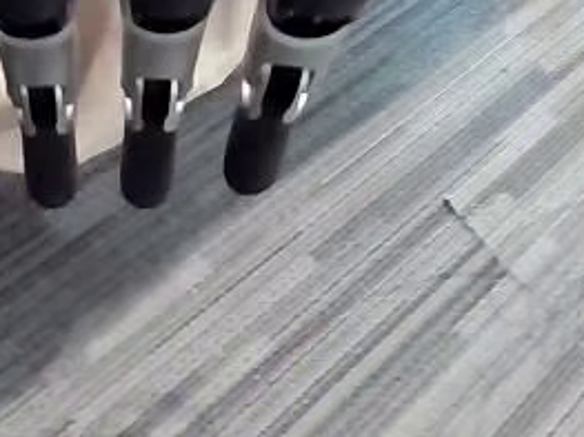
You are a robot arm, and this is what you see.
Operator: What depth does the camera see the surface at (260, 12) at? [centimetres] Tell me briefly.
Robot: Estimated at 13.5 centimetres.
Operator: Using depth, how far is the surface at (234, 222) from the surface at (65, 174)? [centimetres] Tell me briefly.
Robot: About 55.3 centimetres.
Operator: For this image, is the camera closer to the surface at (305, 34) or not, when compared with the surface at (65, 174)? (yes/no)
Robot: Yes.
Operator: If I'm looking through this camera, how far away is the surface at (141, 407)? [centimetres] Tell me briefly.
Robot: I'd estimate 59.8 centimetres.
